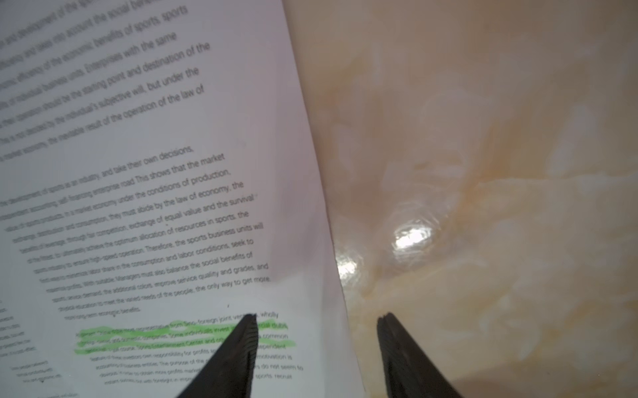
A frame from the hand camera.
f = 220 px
TCP aim correction toward the files at column 148, row 213 (cm; count left and up as positive) = (+8.3, +3.1)
TCP to the files at column 148, row 213 along tool axis (cm) = 3.7
